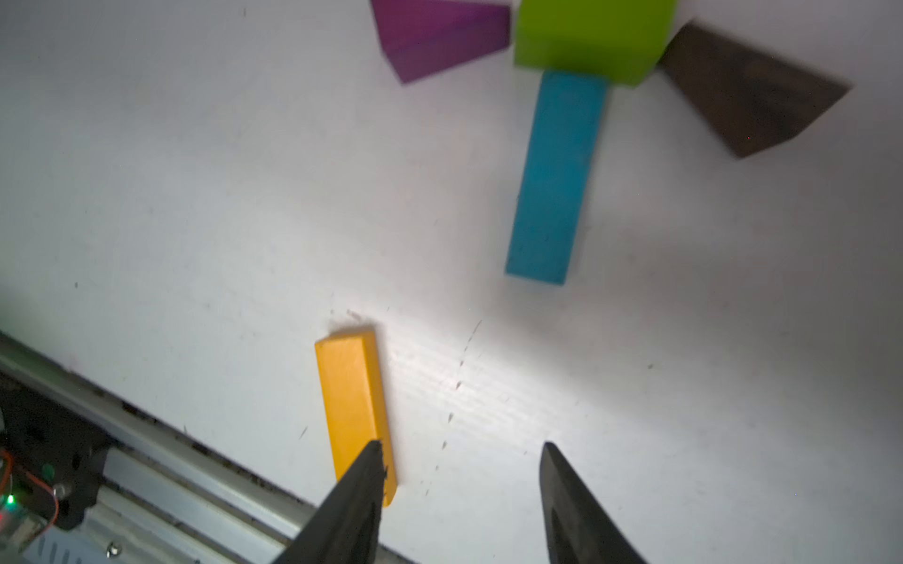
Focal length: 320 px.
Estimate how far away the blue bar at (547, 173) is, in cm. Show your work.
Physical span: about 2.9 cm
Edge pixels: (525, 169), (586, 182)
Span in pixels = sqrt((586 - 525)^2 + (182 - 169)^2) = 62 px
Distance from the camera = focal length * physical span / span in pixels = 320 * 2.9 / 62 = 15.0 cm
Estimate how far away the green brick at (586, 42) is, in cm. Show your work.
Physical span: about 6.1 cm
Edge pixels: (515, 42), (665, 42)
Span in pixels = 665 - 515 = 150 px
Distance from the camera = focal length * physical span / span in pixels = 320 * 6.1 / 150 = 13.0 cm
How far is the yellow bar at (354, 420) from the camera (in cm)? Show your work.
Physical span: about 3.1 cm
Edge pixels: (328, 425), (386, 416)
Span in pixels = sqrt((386 - 328)^2 + (425 - 416)^2) = 59 px
Distance from the camera = focal length * physical span / span in pixels = 320 * 3.1 / 59 = 16.8 cm
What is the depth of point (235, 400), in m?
0.200
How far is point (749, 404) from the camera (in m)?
0.157
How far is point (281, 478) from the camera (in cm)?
20.1
